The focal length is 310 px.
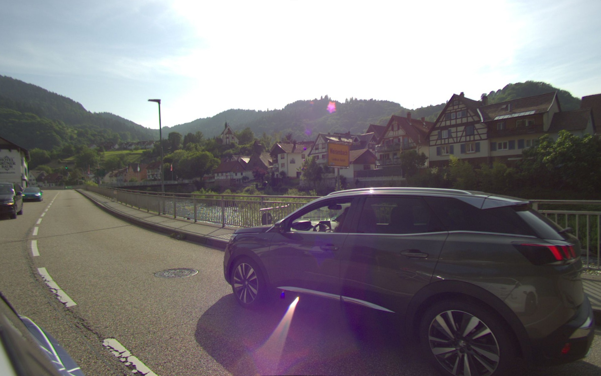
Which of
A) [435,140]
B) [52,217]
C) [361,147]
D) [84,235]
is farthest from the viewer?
[361,147]

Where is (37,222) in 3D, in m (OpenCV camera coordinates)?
(-13.24, 1.79, 15.98)

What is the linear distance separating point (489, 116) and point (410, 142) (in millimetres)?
14828

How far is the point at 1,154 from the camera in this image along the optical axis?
67727mm

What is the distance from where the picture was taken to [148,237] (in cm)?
1167

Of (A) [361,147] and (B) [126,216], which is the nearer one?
(B) [126,216]

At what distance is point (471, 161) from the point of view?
46.7 m

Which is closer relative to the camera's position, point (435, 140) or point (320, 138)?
point (435, 140)

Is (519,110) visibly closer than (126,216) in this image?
No

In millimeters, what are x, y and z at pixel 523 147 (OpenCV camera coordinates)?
(30510, -5198, 41885)

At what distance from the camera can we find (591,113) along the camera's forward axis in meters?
37.9

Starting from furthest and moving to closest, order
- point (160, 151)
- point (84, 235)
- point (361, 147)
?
point (361, 147) → point (160, 151) → point (84, 235)

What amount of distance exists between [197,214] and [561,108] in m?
51.0

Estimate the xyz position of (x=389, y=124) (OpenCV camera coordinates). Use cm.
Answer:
(1843, -1197, 6140)

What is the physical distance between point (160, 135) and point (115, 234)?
704cm

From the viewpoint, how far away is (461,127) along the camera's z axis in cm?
4754

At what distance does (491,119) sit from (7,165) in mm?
94023

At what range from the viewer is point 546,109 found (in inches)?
1555

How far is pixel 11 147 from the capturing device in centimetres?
6990

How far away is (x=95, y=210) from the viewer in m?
25.8

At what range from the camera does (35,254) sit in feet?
26.2

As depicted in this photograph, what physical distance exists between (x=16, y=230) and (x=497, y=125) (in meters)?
52.1

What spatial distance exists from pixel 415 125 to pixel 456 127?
15.4 m
